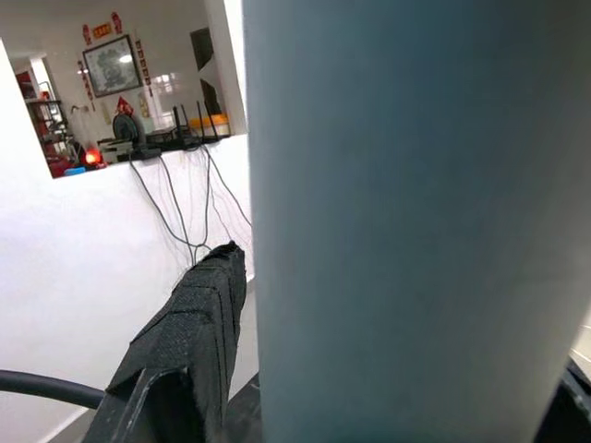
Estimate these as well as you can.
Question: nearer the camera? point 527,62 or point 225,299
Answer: Point 527,62

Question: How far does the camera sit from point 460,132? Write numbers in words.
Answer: Four centimetres

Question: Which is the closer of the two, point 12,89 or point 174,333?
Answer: Point 174,333

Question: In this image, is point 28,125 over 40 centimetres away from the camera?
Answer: Yes

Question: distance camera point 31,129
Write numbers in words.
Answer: One hundred one centimetres

